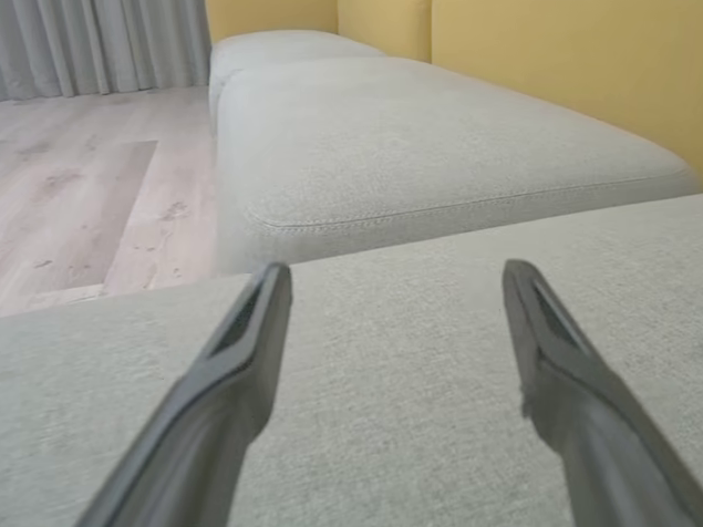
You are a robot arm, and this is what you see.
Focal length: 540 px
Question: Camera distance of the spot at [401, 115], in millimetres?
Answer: About 726 millimetres.

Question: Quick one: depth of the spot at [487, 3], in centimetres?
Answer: The depth is 115.7 centimetres.

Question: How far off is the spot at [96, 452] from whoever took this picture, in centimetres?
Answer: I'd estimate 20.4 centimetres.

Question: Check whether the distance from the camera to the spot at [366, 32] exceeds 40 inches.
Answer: yes

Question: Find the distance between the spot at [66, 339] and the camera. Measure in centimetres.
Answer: 28.9 centimetres or so.

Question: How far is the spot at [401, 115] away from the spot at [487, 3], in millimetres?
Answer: The distance is about 620 millimetres.

